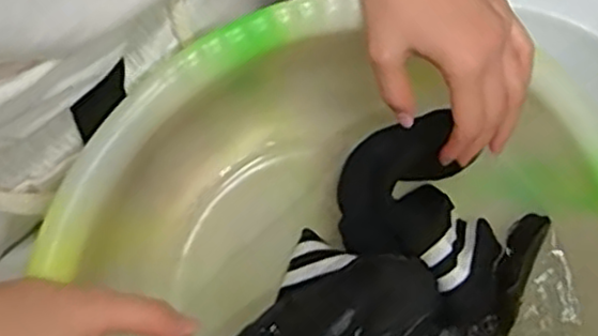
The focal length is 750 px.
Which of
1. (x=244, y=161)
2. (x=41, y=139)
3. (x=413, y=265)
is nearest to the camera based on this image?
(x=41, y=139)

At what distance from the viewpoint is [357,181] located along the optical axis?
20.50 inches

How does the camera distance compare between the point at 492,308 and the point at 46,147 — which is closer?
the point at 46,147

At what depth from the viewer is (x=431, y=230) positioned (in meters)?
0.509

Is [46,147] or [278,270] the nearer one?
[46,147]

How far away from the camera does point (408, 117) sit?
1.515 ft

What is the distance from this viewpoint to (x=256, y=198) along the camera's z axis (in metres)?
0.560

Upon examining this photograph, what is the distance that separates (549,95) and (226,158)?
23.1 cm

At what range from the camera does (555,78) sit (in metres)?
0.480

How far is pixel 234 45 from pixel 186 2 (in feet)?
0.136

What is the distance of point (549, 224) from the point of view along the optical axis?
1.774ft

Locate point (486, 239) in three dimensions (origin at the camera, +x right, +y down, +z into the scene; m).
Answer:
(0.136, 0.052, 0.542)

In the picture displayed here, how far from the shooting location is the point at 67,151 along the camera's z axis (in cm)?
43.6

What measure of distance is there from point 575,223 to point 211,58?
28.8cm

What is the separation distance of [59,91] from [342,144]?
0.249 meters

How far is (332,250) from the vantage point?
21.09 inches

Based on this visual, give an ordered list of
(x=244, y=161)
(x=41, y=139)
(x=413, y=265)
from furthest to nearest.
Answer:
(x=244, y=161) > (x=413, y=265) > (x=41, y=139)

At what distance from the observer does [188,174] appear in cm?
54.0

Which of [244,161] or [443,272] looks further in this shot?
[244,161]

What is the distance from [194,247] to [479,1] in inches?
10.50

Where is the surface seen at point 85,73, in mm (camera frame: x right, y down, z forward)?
(-99, -45, 362)

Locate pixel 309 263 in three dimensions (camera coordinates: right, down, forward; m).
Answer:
(0.009, 0.068, 0.545)
